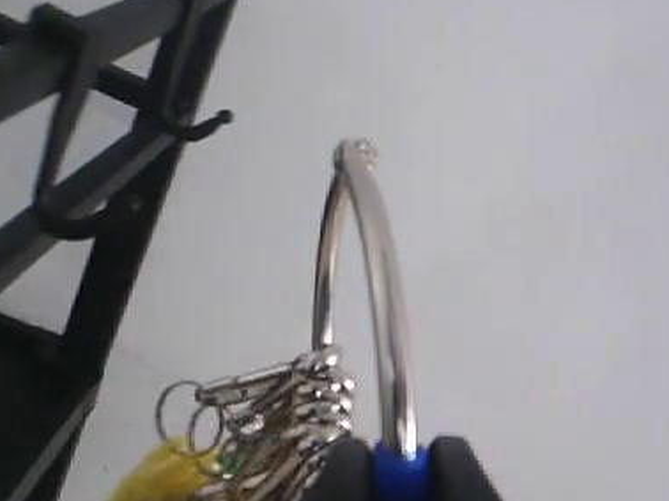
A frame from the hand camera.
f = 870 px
Prompt: Farther one, point (652, 160) or point (207, 344)?
Response: point (207, 344)

Prompt: What depth would a depth sensor at the camera report for point (664, 450)?
Response: around 48.0 centimeters

Prompt: what is distance of point (328, 146) to the camera
Response: around 43.7 centimeters

Prompt: Now find how far point (652, 92) is from point (574, 190).
Response: around 5.9 centimeters

Prompt: please estimate depth for point (574, 190)
Response: around 42.6 centimeters

